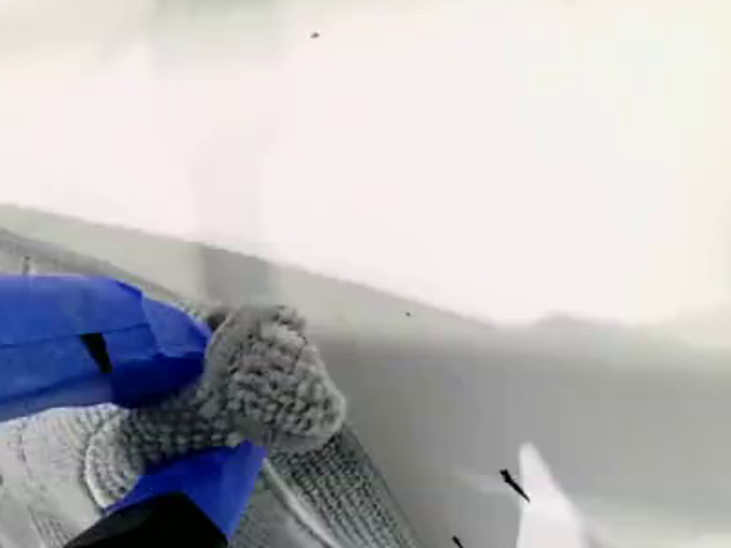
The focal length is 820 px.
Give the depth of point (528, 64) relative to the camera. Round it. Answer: 15 cm or so.
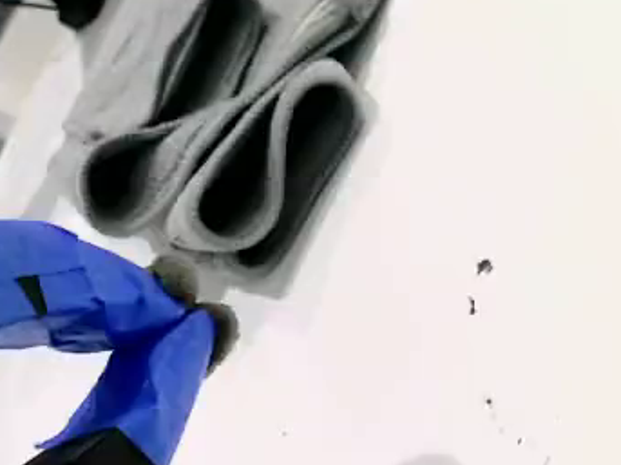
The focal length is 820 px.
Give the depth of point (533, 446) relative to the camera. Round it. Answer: 15 cm or so.
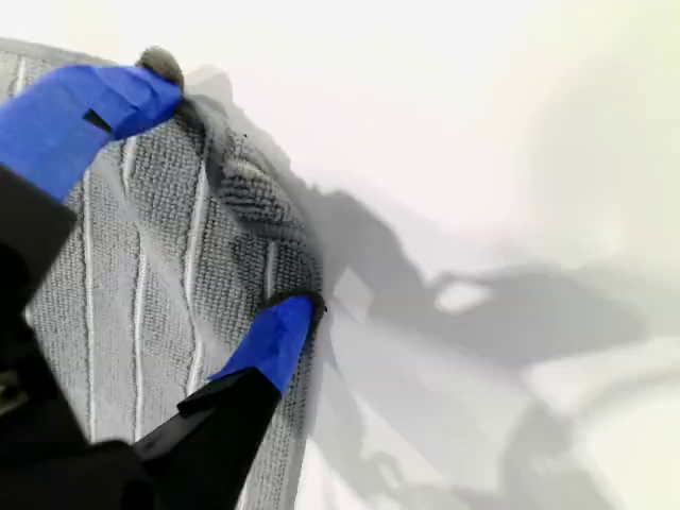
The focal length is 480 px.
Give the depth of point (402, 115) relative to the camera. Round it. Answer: 12 cm or so.
